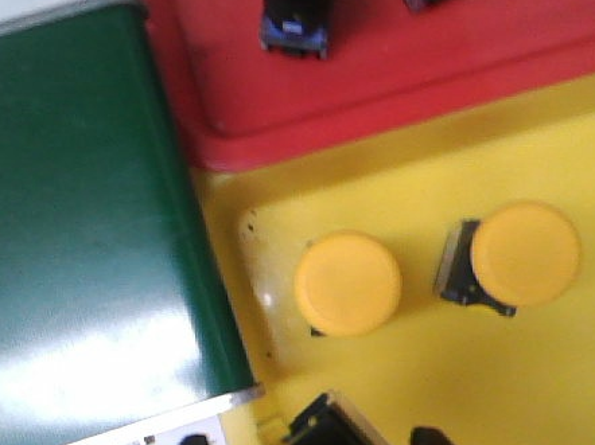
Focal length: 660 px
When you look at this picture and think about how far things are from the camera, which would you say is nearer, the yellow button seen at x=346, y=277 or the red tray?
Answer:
yellow button
